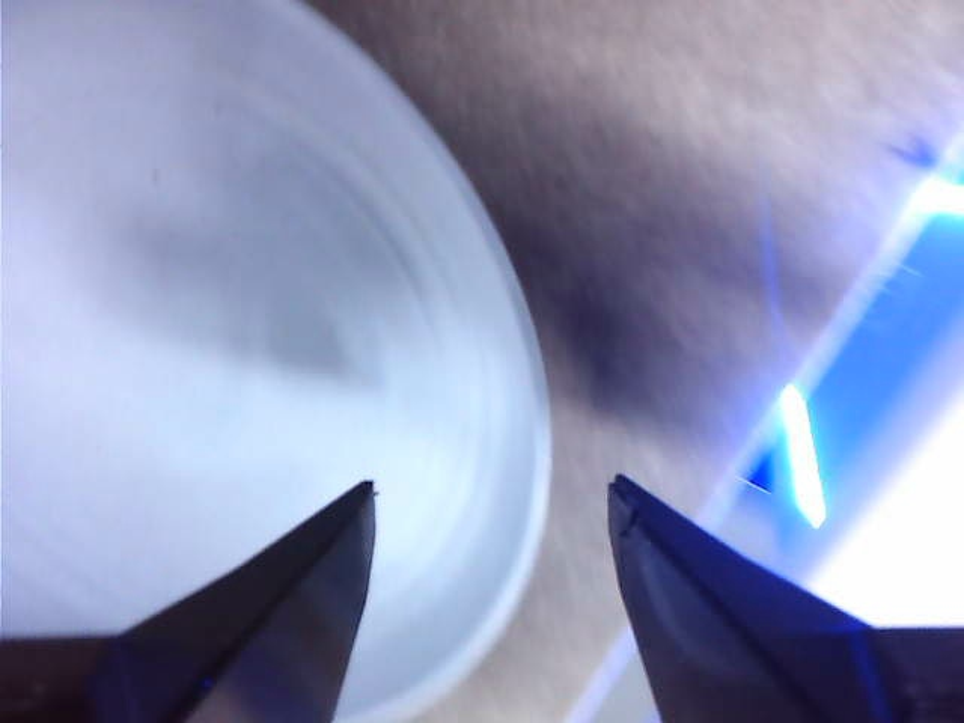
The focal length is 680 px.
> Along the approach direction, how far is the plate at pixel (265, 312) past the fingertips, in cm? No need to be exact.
~6 cm.
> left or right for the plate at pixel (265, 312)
Left.
